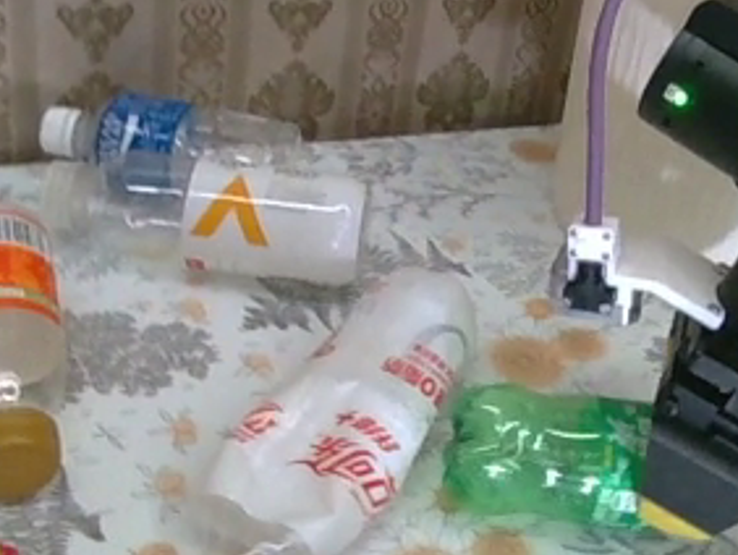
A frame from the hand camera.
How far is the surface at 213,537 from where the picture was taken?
18.6 inches

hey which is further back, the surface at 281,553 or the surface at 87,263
the surface at 87,263

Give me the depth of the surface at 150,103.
26.3 inches

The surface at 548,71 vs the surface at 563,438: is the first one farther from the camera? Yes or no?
yes

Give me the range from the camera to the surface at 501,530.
19.4 inches

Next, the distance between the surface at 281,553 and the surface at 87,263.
10.1 inches

